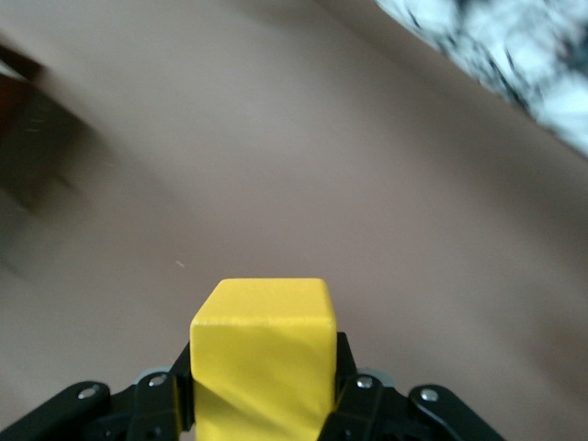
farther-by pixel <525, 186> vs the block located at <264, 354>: 33.6 cm
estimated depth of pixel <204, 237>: 52.0 cm
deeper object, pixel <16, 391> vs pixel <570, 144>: pixel <16, 391>
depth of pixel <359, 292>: 49.4 cm
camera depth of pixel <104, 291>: 54.6 cm
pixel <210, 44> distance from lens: 50.5 cm
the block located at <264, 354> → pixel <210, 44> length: 49.9 cm
